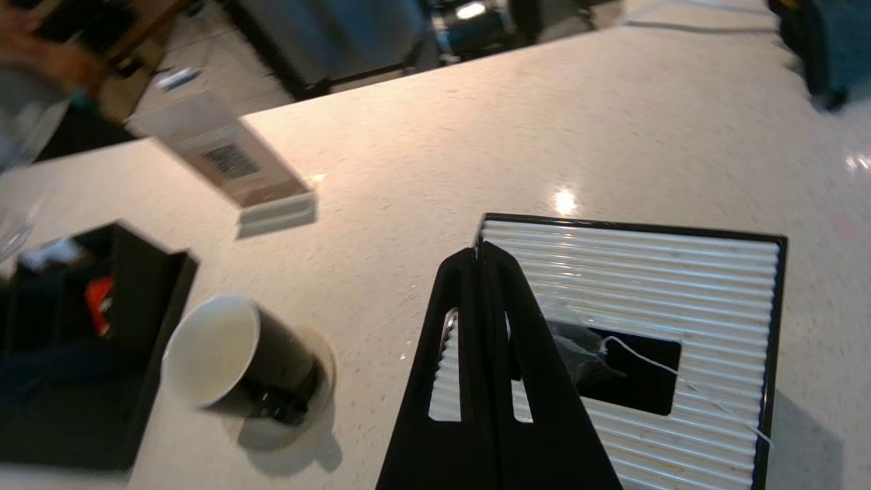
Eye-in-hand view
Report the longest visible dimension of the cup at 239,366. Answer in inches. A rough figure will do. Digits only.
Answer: 5
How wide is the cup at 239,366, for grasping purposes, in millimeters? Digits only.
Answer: 85
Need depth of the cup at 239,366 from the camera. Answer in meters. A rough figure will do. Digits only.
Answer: 0.38
